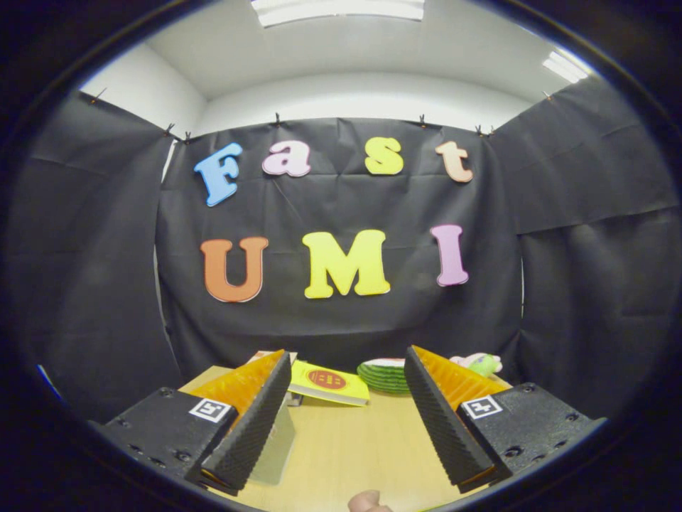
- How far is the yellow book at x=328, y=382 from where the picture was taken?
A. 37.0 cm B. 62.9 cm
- B
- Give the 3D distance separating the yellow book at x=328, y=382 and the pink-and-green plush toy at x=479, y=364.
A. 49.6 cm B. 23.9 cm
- A
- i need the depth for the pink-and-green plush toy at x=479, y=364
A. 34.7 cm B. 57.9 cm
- B
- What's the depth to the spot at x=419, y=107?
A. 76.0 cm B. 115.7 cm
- B
